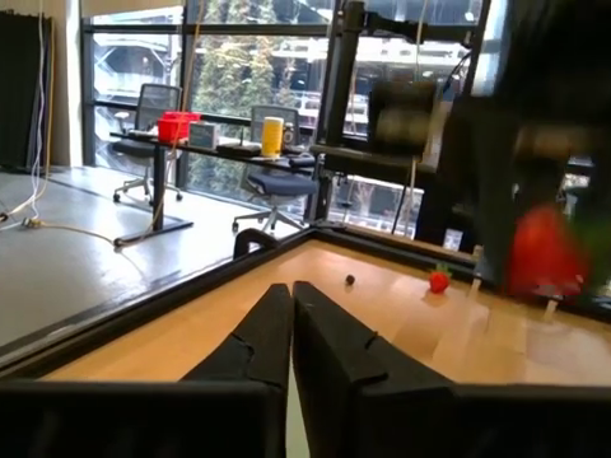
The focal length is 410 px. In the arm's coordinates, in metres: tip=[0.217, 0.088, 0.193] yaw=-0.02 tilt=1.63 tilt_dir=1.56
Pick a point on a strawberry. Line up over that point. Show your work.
Strawberry: pixel (545, 252)
Spot straight below the gripper: below the picture
Offset right in the picture ≈ 0.123 m
Offset up in the picture ≈ 0.076 m
Picture right, in the arm's axes = (cos(yaw), sin(yaw)) = (cos(-0.02), sin(-0.02)) = (1.000, -0.020)
Picture up, in the arm's axes = (-sin(yaw), cos(yaw)) = (0.020, 1.000)
Move = offset right * picture right + offset up * picture up = 0.123 * (1.000, -0.020) + 0.076 * (0.020, 1.000) = (0.125, 0.074) m
New position = tip + move = (0.217, 0.088) + (0.125, 0.074) = (0.342, 0.162) m
Length of the move = sqrt(0.125^2 + 0.074^2) = 0.145 m
Already lined up (within 0.02 m)? 0.145 >= 0.02, so no
